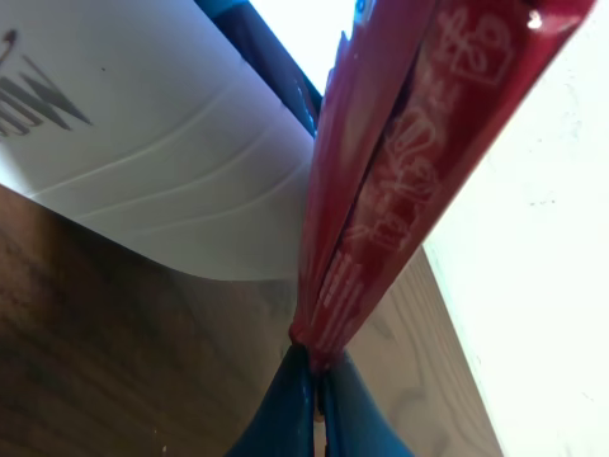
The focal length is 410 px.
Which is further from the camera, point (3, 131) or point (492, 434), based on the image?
point (492, 434)

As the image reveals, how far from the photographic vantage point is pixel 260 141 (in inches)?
2.67

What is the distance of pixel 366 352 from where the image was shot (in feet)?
0.72

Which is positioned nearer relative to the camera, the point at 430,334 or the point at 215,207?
the point at 215,207

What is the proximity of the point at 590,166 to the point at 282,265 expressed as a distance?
0.17m

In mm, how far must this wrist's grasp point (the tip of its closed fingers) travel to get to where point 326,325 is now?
26

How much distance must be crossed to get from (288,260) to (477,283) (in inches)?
8.87

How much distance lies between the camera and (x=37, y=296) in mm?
97

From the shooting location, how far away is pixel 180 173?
0.229ft

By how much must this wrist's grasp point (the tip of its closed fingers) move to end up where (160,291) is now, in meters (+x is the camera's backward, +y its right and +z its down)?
(-0.028, -0.044, -0.016)

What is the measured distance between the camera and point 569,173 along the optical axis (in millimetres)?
193

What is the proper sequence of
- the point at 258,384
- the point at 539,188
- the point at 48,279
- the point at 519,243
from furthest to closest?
the point at 519,243, the point at 539,188, the point at 258,384, the point at 48,279

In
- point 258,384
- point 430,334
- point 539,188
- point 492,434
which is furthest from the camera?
point 492,434

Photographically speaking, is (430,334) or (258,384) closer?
(258,384)

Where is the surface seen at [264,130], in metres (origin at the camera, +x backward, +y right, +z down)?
(-0.067, -0.006, -0.016)

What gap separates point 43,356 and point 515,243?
0.773 feet

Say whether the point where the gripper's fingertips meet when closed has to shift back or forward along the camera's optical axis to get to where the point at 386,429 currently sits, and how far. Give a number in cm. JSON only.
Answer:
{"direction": "back", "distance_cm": 3.6}

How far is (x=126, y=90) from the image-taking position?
0.06 metres

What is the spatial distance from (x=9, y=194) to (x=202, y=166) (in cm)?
5.4

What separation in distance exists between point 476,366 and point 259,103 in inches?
14.61

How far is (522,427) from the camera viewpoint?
1.341ft

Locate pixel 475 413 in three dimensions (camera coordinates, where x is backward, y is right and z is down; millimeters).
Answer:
(-383, 160, 173)

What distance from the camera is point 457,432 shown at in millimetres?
341

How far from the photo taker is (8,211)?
0.09m

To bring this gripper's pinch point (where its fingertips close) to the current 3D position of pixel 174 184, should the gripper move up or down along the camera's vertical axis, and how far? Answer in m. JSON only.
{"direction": "up", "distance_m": 0.042}

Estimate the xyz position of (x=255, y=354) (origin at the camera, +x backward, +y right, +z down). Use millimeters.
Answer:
(-155, -18, 47)
